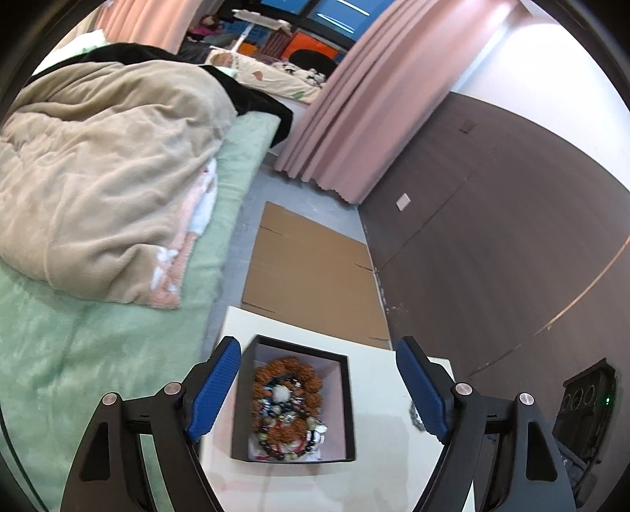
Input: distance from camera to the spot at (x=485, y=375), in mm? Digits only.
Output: 604
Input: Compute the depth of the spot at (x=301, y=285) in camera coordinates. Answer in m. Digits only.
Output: 1.023
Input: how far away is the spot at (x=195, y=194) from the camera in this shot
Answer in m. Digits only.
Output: 0.339
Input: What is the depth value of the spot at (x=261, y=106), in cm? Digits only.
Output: 87.3
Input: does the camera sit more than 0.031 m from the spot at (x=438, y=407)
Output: yes
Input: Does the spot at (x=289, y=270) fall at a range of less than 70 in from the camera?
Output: yes
